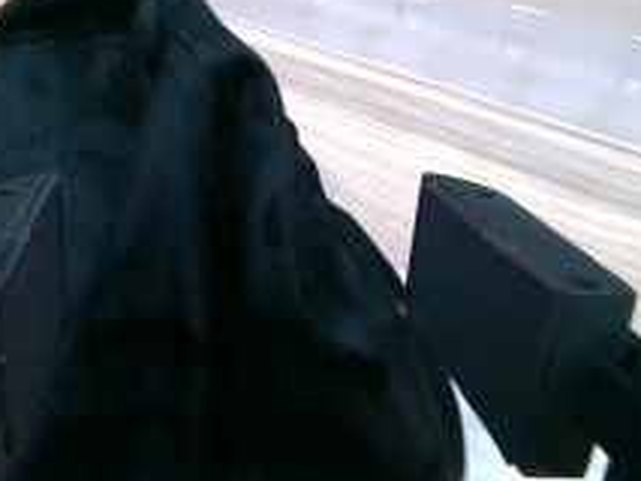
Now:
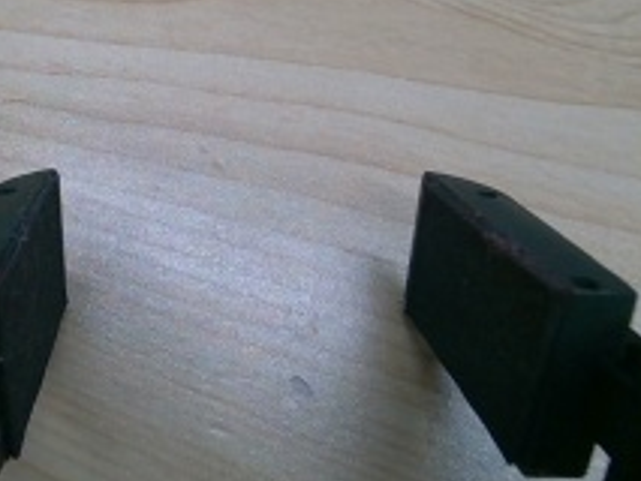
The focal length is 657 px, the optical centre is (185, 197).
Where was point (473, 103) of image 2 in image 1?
out of view
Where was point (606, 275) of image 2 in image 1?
on the gripper
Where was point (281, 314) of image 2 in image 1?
out of view
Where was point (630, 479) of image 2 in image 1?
on the gripper
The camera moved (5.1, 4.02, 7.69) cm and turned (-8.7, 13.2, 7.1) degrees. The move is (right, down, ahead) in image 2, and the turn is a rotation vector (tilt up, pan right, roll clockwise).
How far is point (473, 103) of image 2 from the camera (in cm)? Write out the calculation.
In image 1: out of view, so can't triangulate
Depth by eye ≈ 12.6 cm
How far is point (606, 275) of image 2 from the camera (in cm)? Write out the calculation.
In image 1: it moves with the camera, so can't triangulate
Depth by eye ≈ 6.5 cm
